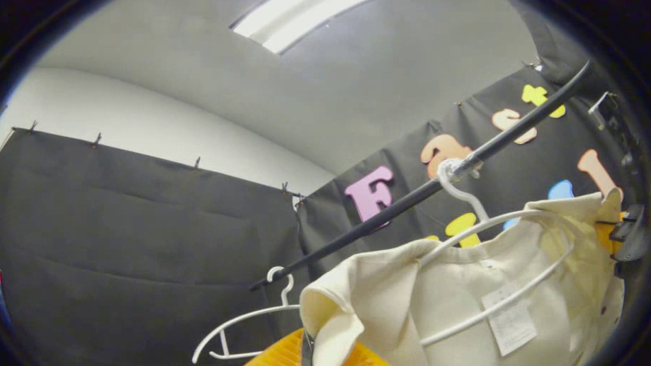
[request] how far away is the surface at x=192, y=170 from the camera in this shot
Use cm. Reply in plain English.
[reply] It's about 115.0 centimetres away.
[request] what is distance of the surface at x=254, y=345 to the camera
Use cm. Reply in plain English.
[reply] Close to 62.1 centimetres.
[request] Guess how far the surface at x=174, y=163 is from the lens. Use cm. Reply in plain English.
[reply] 108.0 centimetres or so.
